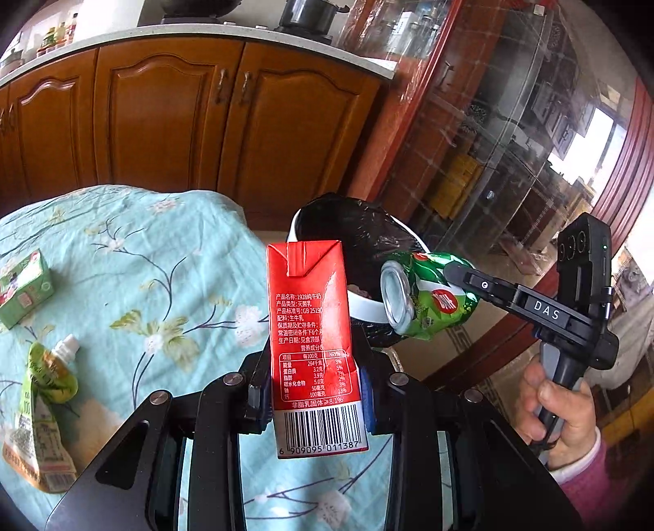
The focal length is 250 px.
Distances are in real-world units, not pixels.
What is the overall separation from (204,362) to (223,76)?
73.8 centimetres

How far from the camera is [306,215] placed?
324 millimetres

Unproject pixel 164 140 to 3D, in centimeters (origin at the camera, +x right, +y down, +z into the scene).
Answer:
(-46.9, -40.1, 61.4)

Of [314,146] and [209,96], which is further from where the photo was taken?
[314,146]

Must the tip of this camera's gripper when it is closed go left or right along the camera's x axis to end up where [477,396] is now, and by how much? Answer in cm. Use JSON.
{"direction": "right", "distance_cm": 5.2}

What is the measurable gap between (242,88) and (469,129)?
1.014m

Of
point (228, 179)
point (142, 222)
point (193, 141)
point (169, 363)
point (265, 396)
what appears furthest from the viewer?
point (228, 179)

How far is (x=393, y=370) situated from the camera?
0.085 m

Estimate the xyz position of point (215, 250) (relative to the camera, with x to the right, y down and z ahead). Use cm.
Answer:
(-11.3, -2.1, 27.1)

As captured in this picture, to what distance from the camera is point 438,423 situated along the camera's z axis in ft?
0.195

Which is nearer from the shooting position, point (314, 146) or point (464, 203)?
point (314, 146)

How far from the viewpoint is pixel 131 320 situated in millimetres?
182

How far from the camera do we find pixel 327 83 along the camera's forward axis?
25.10 inches

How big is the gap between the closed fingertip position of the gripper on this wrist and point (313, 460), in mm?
106

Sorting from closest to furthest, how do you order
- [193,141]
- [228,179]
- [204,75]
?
[204,75] < [193,141] < [228,179]

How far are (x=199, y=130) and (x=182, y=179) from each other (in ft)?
0.607

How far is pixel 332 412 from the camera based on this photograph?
81 millimetres

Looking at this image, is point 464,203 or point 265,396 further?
point 464,203

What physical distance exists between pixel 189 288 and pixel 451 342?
1096mm

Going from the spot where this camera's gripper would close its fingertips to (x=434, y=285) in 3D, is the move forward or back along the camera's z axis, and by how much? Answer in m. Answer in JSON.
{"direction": "forward", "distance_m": 0.043}

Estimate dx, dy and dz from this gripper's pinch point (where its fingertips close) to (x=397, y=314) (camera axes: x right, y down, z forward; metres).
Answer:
(0.057, -0.004, 0.033)

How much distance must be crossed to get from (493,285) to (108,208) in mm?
556

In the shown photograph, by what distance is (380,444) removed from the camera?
17.1cm

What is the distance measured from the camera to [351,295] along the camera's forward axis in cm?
24.4

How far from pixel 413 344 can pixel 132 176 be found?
3.973ft

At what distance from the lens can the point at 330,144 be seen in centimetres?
81.4

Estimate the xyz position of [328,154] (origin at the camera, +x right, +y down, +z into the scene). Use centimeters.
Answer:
(5.0, -41.0, 84.3)
